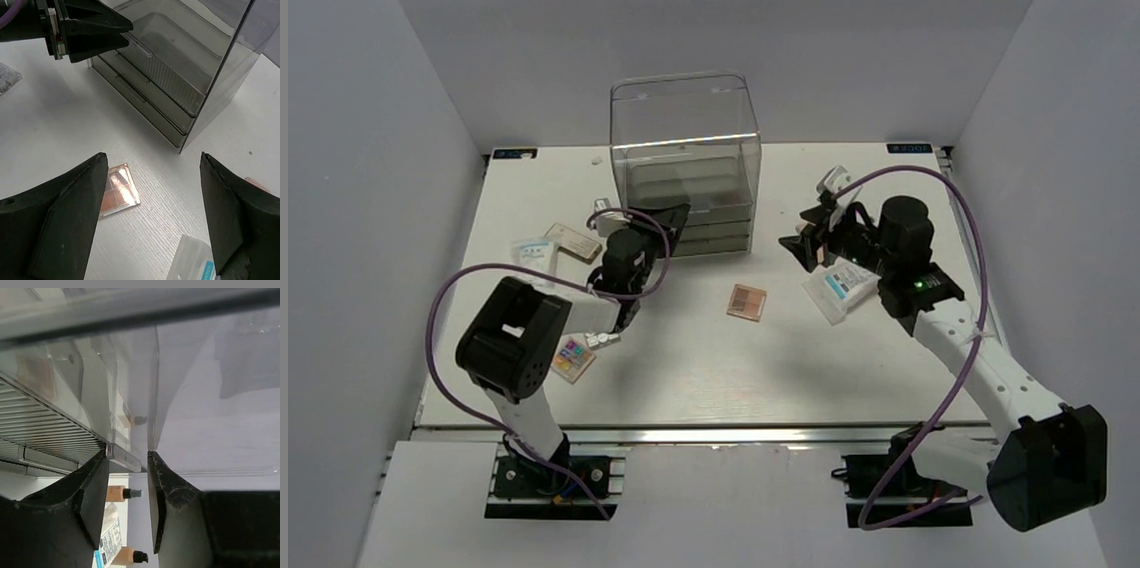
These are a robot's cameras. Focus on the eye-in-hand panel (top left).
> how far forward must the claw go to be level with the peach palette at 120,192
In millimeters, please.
Roughly 86 mm ahead of the tips.
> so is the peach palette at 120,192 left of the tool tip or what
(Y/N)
Y
